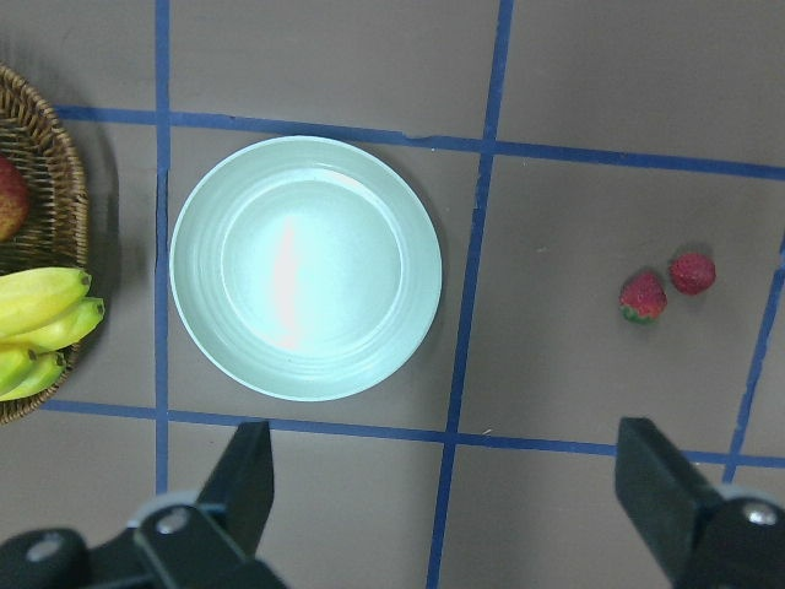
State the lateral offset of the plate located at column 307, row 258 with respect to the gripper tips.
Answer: Best guess: 9.0 centimetres left.
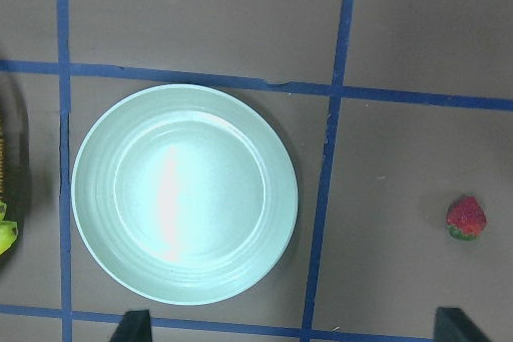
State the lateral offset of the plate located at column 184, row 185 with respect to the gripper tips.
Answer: Best guess: 8.4 centimetres left.
